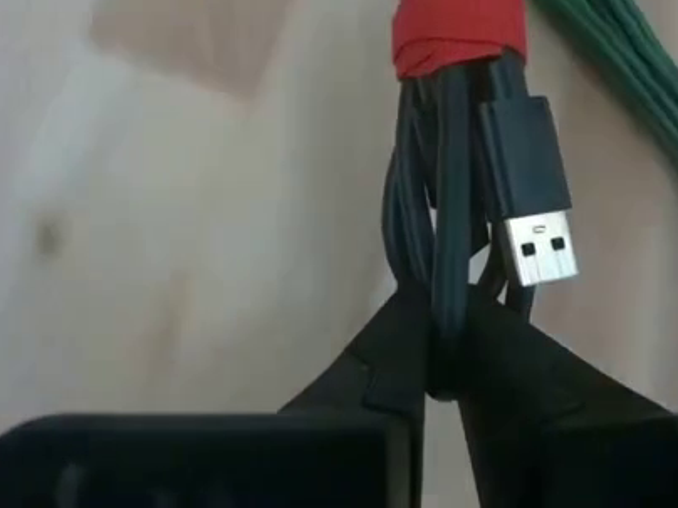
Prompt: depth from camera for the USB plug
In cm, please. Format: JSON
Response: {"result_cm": 9.7}

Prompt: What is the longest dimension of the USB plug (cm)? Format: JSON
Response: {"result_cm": 3.3}

